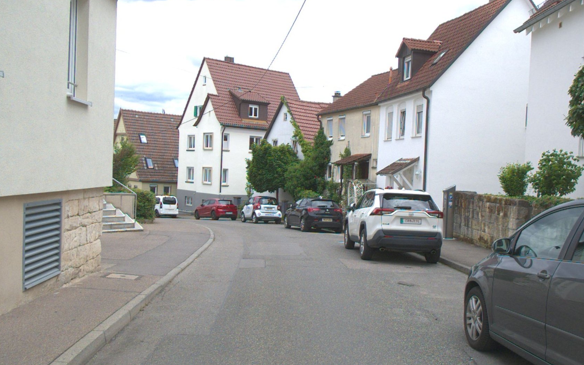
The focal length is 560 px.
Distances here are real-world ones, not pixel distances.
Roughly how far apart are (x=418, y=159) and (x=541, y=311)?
66.0 ft

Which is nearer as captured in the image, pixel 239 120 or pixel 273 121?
pixel 273 121

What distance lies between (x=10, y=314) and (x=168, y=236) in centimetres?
1146

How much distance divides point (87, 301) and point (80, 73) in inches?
125

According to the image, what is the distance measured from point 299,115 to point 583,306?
3725 cm

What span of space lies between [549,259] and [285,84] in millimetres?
52433

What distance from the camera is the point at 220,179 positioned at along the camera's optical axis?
47487 mm

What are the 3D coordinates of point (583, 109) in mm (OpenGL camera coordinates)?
(5762, 1380, -11092)

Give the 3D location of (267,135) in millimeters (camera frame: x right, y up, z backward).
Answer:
(-1897, 3419, -42925)

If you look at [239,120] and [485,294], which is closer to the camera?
[485,294]

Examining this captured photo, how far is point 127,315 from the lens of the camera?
629cm

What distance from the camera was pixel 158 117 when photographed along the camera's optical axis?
201 feet

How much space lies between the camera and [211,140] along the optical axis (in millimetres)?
48903

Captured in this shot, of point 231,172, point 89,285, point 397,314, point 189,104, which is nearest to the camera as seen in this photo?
point 397,314

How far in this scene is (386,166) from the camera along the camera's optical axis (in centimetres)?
2820

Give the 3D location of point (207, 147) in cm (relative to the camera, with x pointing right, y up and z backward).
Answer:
(-736, 291, -4898)

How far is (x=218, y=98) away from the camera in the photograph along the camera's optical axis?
48.9 metres

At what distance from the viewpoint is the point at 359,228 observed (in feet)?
46.9

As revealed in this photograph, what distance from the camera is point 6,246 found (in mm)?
5881

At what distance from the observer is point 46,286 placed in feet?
22.8

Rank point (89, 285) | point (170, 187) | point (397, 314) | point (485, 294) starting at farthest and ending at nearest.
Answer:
point (170, 187) → point (89, 285) → point (397, 314) → point (485, 294)

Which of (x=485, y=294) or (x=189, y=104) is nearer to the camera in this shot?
(x=485, y=294)

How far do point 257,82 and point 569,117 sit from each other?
43372 millimetres
